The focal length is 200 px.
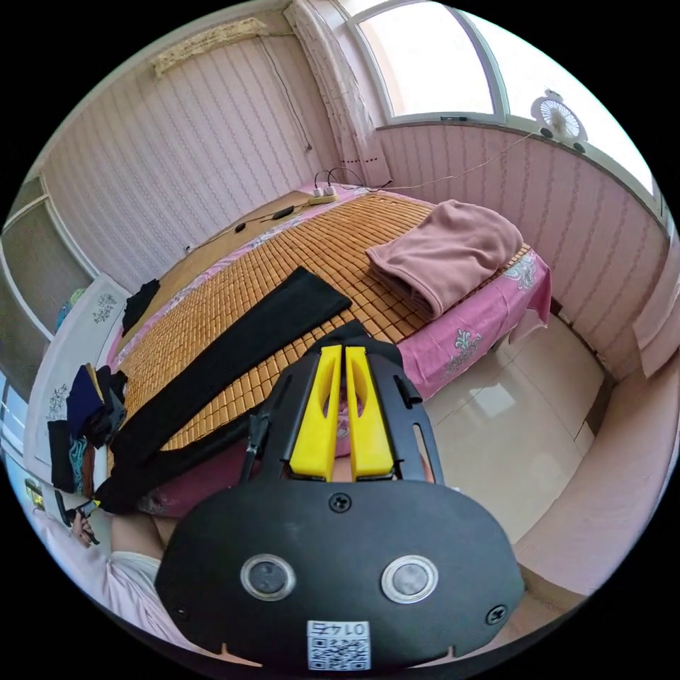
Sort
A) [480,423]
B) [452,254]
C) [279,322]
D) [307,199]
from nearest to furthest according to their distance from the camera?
[452,254], [279,322], [480,423], [307,199]

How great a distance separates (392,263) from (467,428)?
69.1 cm

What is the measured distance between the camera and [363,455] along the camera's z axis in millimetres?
62

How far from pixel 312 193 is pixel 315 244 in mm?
920

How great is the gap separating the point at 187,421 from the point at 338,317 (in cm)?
45.0

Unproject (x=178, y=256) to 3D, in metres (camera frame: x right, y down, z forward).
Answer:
(-1.536, -0.858, 1.385)

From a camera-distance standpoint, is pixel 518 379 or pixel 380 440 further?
pixel 518 379

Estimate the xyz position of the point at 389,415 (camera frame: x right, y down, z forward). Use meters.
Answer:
(0.018, 0.026, 0.074)

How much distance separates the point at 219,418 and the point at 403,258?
523mm

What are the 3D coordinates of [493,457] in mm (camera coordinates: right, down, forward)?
(587, 425, 570)

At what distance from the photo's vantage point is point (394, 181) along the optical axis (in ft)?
4.31

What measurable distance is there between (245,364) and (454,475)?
79.7cm

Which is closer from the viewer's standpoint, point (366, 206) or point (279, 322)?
point (279, 322)

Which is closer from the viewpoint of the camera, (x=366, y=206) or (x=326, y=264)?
(x=326, y=264)

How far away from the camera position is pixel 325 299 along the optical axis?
46.5 centimetres

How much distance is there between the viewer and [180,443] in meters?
0.36

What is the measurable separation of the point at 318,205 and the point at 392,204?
46.4 cm

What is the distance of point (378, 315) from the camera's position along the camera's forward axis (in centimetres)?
39.9

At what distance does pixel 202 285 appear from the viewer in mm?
813

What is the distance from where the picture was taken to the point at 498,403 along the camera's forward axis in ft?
2.20

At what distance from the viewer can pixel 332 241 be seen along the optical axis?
639 mm

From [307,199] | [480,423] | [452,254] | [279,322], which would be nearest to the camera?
[452,254]

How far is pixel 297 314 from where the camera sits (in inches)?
18.16
